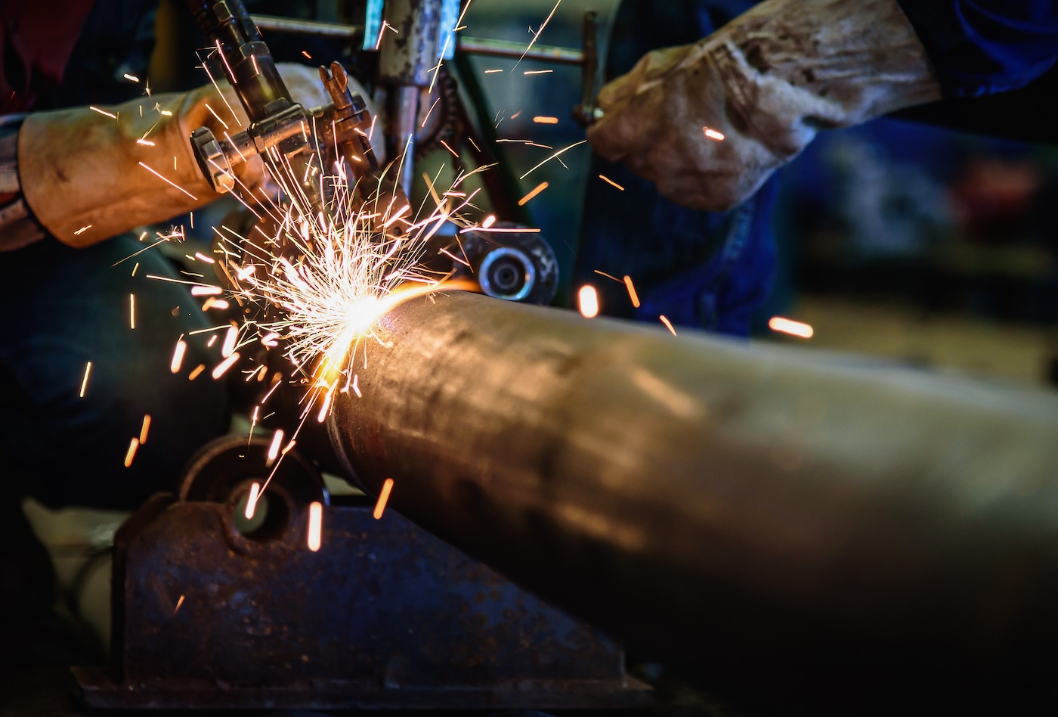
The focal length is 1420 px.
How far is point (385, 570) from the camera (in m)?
0.97
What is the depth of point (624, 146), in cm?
115.3
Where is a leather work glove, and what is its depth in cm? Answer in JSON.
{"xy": [113, 150], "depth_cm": 103.7}
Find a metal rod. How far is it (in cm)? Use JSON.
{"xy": [460, 44], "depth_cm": 113.3}
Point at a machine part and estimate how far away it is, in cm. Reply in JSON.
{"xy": [329, 614], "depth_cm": 96.5}
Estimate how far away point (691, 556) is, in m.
0.59
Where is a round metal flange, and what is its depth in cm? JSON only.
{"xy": [246, 470], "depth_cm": 97.7}
